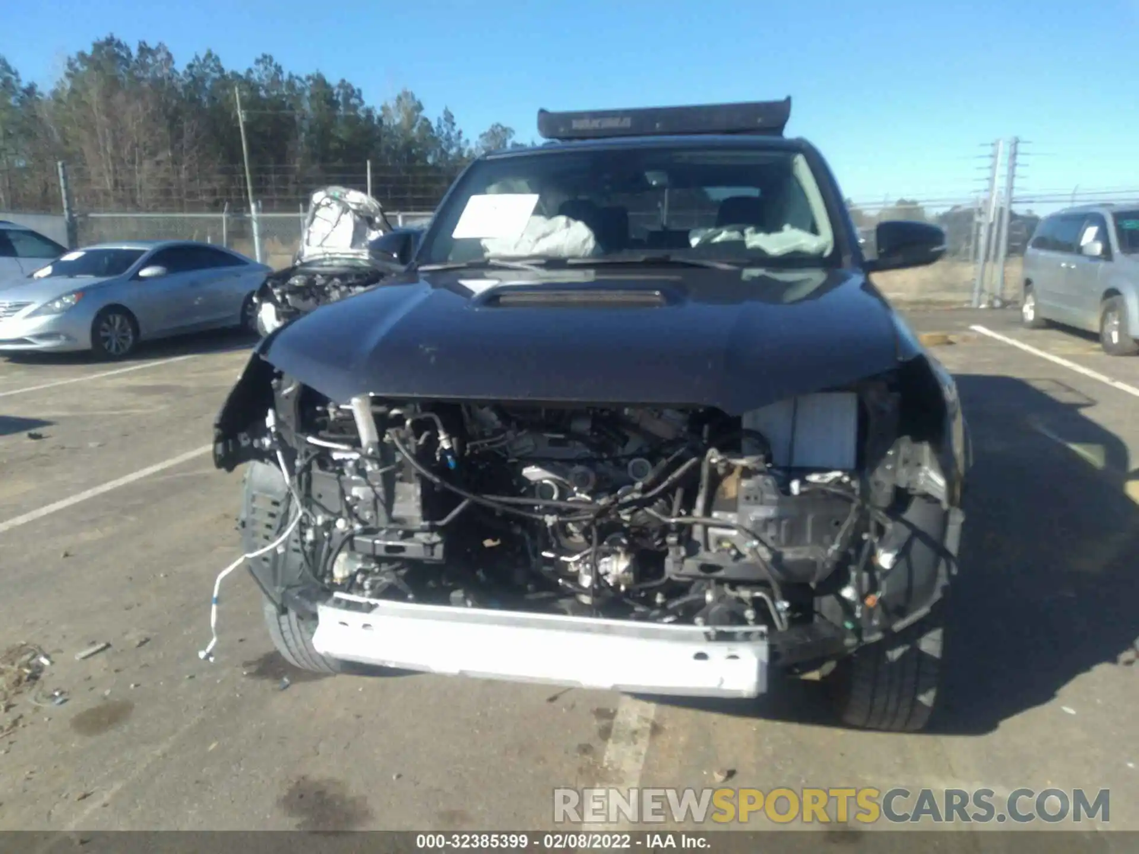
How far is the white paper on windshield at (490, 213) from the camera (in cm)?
431.2
